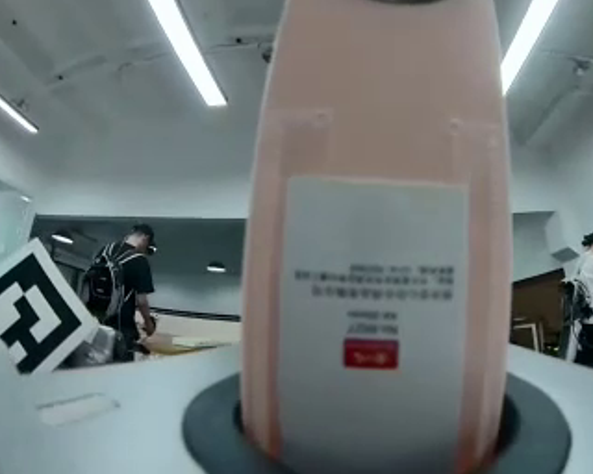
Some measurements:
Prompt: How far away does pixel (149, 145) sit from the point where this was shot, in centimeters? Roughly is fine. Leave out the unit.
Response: 400

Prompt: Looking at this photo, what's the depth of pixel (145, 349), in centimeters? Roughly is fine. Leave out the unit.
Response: 217

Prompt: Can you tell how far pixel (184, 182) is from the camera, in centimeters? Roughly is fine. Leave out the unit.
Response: 368

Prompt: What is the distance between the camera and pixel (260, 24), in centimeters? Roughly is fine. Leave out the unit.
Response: 232

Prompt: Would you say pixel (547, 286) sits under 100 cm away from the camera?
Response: No.

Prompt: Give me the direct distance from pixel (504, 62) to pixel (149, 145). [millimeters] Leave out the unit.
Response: 4510

